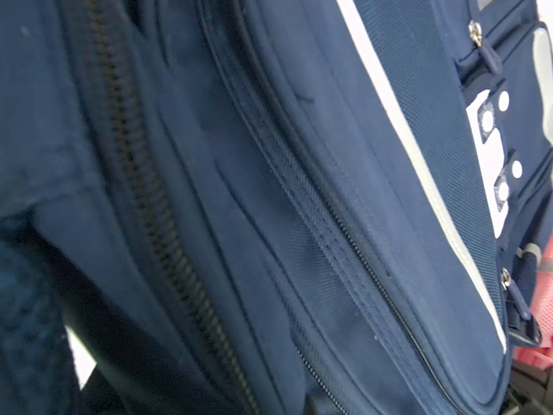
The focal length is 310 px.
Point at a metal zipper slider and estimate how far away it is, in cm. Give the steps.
Pixel: (491, 58)
Opposite edges: (469, 22), (500, 74)
Span in pixels = √((500 − 469)² + (74 − 22)²) = 61 px
True span ≈ 4.4 cm
Distance = focal length × true span / span in pixels = 310 × 4.4 / 61 = 22.4 cm
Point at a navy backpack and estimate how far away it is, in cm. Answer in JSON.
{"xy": [255, 136], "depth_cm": 8.2}
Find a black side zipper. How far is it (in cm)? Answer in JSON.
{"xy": [112, 75], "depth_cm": 5.8}
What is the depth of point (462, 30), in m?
0.208
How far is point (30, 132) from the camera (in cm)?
5.8
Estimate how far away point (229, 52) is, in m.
0.078
